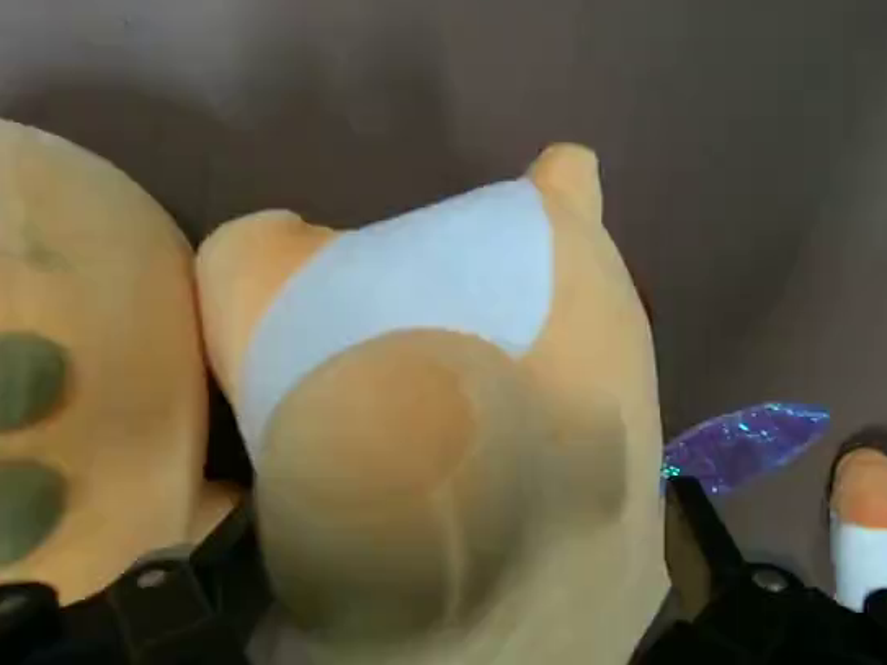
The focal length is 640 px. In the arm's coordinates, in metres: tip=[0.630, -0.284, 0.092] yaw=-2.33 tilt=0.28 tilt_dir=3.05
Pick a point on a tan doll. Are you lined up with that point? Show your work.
Tan doll: pixel (598, 453)
Spot straight below the gripper: (485, 487)
Error right in the image ≈ 0.021 m
Error up in the image ≈ 0.023 m
Image right, in the arm's axes = (cos(yaw), sin(yaw)) = (cos(-2.33), sin(-2.33)) = (-0.688, -0.725)
Image up, in the arm's axes = (-sin(yaw), cos(yaw)) = (0.725, -0.688)
Move = error right × image right + error up × image up = 0.021 × (-0.688, -0.725) + 0.023 × (0.725, -0.688) = (0.002, -0.031) m
Target = tip + move = (0.630, -0.284) + (0.002, -0.031) = (0.632, -0.315) m
Distance to move = √(0.002² + (-0.031)²) = 0.031 m
Lined up (within 0.02 m)? 0.031 ≥ 0.02, so no
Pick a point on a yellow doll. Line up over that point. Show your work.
Yellow doll: pixel (92, 355)
Spot straight below the gripper: (485, 487)
Error right in the image ≈ -0.085 m
Error up in the image ≈ 0.040 m
Image right, in the arm's axes = (cos(yaw), sin(yaw)) = (cos(-2.33), sin(-2.33)) = (-0.688, -0.725)
Image up, in the arm's axes = (-sin(yaw), cos(yaw)) = (0.725, -0.688)
Move = error right × image right + error up × image up = -0.085 × (-0.688, -0.725) + 0.040 × (0.725, -0.688) = (0.087, 0.034) m
Target = tip + move = (0.630, -0.284) + (0.087, 0.034) = (0.717, -0.250) m
Distance to move = √(0.087² + 0.034²) = 0.093 m
Already lined up (within 0.02 m)? 0.093 ≥ 0.02, so no
